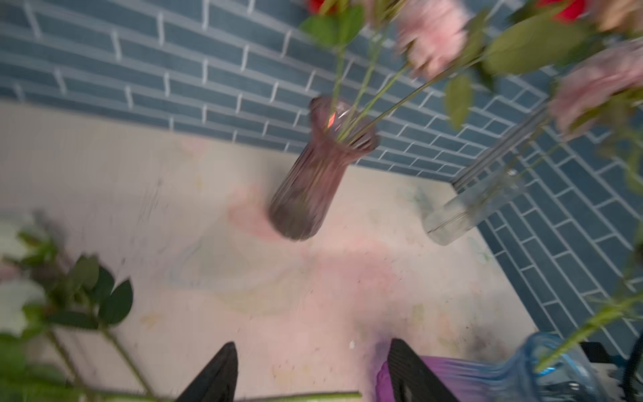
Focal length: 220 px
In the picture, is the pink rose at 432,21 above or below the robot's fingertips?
above
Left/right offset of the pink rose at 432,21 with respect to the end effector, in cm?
right 12.0 cm
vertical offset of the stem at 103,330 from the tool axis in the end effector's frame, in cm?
down 14.0 cm
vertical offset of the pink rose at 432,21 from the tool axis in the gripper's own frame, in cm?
up 14.9 cm
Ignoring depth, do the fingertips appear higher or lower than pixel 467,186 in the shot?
lower
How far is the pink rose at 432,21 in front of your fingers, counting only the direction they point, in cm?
roughly 22.4 cm
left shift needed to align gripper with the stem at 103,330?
yes
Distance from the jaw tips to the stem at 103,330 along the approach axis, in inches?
roughly 4.5 in
